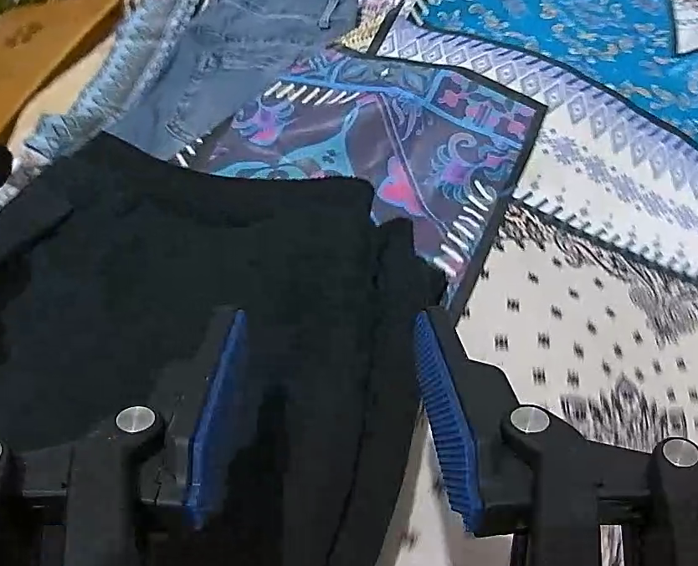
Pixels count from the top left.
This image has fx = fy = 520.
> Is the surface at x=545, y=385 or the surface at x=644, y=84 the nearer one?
The surface at x=545, y=385.
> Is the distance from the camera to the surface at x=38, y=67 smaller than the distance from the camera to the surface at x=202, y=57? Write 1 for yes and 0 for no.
0
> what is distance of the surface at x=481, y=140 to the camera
~29.6 cm.
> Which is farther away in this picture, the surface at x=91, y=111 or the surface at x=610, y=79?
The surface at x=91, y=111.
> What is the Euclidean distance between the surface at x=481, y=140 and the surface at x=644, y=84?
~15.5 cm.
